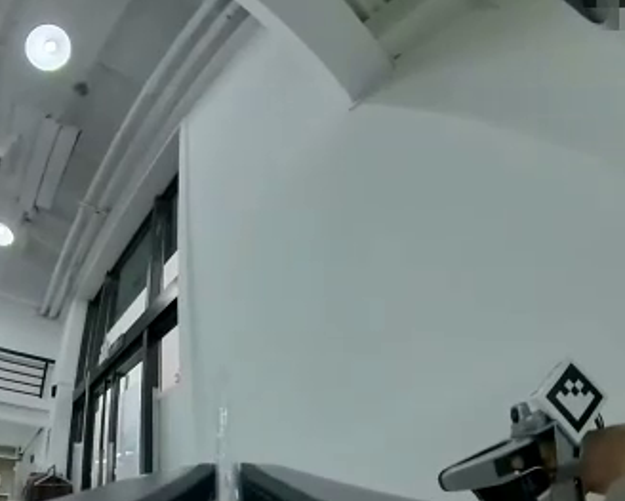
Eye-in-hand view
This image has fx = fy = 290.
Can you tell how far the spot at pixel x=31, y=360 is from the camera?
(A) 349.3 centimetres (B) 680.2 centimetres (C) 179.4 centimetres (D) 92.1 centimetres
A

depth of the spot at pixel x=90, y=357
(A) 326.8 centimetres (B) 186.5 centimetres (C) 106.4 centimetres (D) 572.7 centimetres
A

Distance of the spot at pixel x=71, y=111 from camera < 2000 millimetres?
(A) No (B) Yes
A

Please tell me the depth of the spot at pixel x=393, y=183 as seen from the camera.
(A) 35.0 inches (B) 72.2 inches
A

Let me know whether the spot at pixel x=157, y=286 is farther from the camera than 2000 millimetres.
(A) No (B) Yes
B

